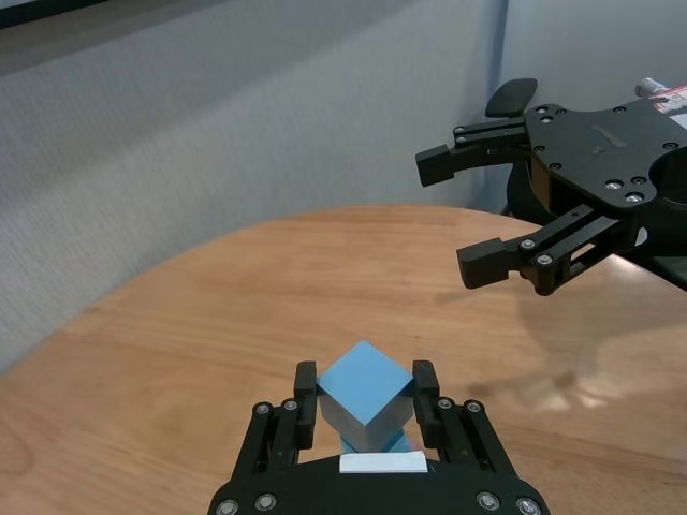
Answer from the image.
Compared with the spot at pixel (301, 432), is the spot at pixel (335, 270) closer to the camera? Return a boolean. False
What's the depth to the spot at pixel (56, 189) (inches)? 14.9 inches
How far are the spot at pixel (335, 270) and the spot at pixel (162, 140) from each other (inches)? 9.5 inches
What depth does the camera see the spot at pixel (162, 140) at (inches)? 17.8 inches
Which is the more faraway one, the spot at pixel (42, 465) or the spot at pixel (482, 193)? The spot at pixel (482, 193)
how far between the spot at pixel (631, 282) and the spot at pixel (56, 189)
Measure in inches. 19.1 inches
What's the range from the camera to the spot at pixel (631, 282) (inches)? 12.2 inches
